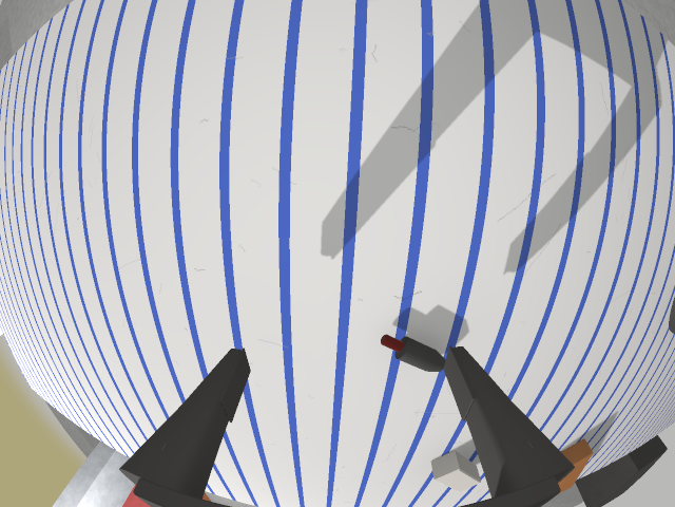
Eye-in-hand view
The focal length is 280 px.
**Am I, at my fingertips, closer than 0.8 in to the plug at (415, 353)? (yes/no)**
No.

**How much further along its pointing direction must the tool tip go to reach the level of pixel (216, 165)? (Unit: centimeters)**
3.3 cm.

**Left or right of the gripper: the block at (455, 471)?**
Right.

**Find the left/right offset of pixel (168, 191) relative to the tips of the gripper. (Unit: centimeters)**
Left 8.8 cm.

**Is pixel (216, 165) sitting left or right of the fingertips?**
Left.

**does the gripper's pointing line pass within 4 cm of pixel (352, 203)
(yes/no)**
No.

